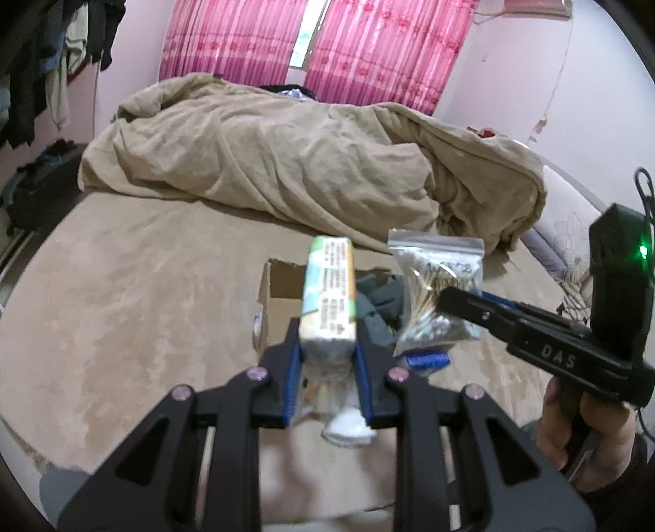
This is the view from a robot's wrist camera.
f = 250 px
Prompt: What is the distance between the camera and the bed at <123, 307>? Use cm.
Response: 24.8 cm.

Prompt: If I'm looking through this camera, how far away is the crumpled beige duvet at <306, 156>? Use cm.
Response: Maybe 44.7 cm.

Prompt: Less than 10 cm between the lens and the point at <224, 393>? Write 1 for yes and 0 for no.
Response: 1

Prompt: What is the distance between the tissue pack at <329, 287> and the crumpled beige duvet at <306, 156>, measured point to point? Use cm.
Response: Around 39.8 cm, point to point.

